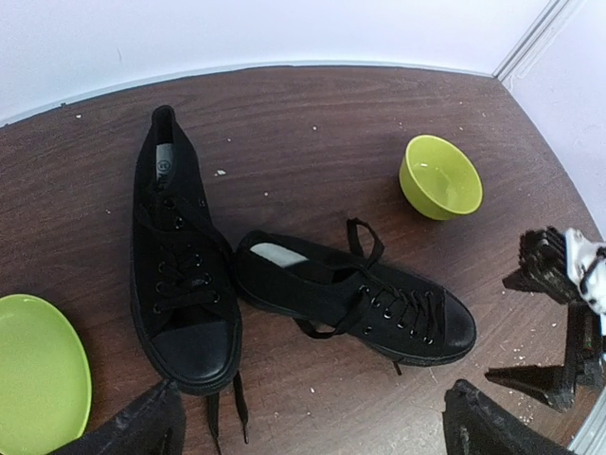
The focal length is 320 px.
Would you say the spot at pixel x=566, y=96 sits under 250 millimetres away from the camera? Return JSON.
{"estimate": false}
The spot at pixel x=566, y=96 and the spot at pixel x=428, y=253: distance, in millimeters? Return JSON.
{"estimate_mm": 668}
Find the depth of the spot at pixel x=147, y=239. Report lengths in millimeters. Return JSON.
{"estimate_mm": 230}
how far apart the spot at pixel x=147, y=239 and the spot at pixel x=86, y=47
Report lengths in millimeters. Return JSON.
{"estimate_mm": 290}
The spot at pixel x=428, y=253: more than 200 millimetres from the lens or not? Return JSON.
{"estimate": true}
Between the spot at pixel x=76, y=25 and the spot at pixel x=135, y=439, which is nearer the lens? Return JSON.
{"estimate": "spot at pixel x=135, y=439"}
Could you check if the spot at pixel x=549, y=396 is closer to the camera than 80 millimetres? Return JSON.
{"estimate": false}
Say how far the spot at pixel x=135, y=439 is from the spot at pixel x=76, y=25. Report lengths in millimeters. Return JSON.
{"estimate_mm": 427}
